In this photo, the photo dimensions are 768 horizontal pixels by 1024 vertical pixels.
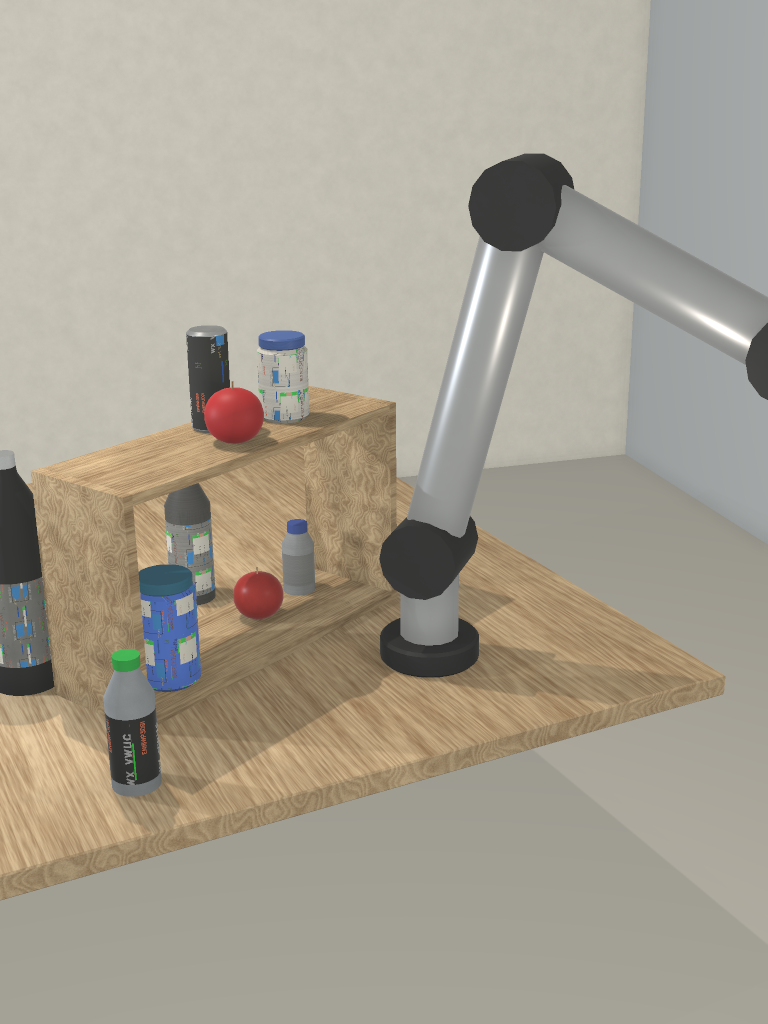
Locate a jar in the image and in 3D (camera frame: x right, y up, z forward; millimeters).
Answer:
[283, 376], at (-133, 179, 1702)

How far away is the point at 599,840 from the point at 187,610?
1.584 m

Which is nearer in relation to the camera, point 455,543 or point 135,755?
point 135,755

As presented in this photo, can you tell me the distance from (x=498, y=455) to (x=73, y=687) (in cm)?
388.5

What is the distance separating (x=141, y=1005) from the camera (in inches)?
93.95

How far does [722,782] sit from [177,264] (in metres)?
2.774

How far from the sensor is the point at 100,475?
1.527 meters

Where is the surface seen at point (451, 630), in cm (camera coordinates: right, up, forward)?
(8.9, -15.6, 169.7)

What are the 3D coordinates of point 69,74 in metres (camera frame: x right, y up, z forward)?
(-1.085, 1.510, 4.433)

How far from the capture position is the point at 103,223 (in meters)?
4.626

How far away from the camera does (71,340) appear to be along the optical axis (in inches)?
186.21

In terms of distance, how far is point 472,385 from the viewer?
5.093ft

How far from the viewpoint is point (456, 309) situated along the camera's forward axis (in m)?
5.112

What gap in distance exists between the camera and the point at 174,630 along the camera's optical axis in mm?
1590

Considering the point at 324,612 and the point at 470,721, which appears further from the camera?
the point at 324,612

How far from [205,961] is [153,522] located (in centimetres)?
89.6

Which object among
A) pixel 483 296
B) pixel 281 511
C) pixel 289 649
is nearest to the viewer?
pixel 483 296

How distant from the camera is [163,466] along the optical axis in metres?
1.558
